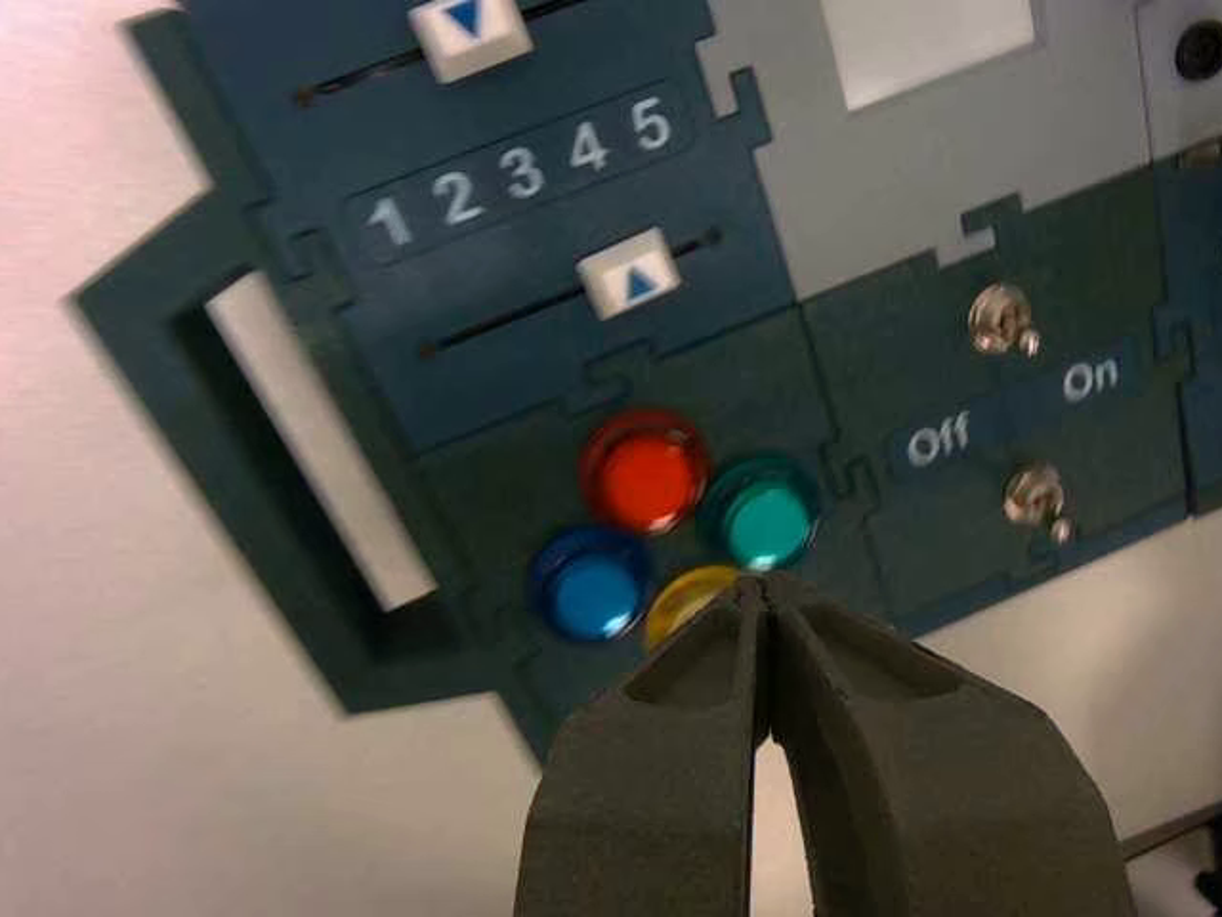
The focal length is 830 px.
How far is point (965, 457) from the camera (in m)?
0.225
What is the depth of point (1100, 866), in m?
0.069
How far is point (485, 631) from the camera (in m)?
0.212
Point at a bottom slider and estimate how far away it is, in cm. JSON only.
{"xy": [629, 281], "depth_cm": 17.5}
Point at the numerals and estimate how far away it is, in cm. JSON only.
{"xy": [524, 170], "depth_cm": 17.7}
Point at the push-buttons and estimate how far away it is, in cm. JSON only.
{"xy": [648, 474], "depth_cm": 19.7}
